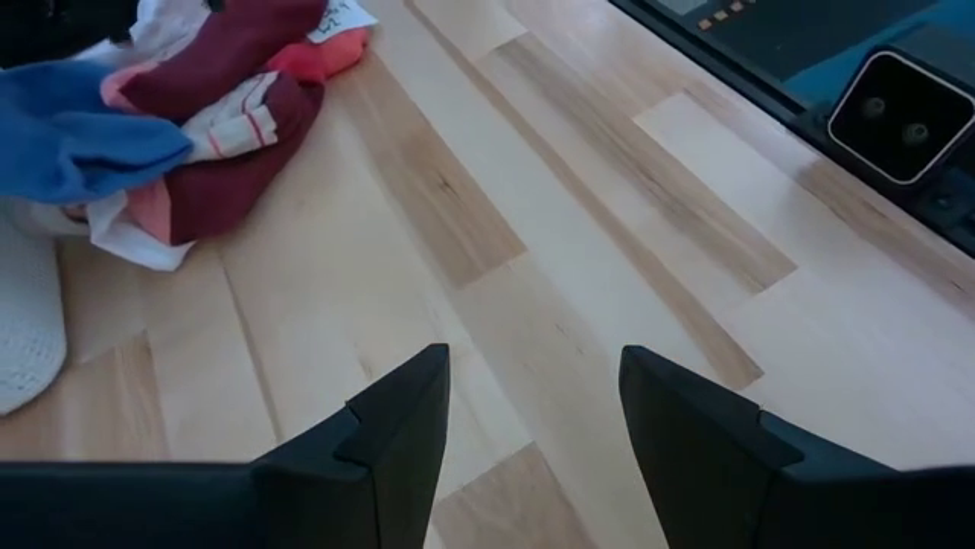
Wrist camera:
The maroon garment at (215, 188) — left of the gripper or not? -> Yep.
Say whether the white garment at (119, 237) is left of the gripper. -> Yep.
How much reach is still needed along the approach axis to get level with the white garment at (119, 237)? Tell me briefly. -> 134 mm more.
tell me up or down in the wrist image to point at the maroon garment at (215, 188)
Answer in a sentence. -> I'd say up.
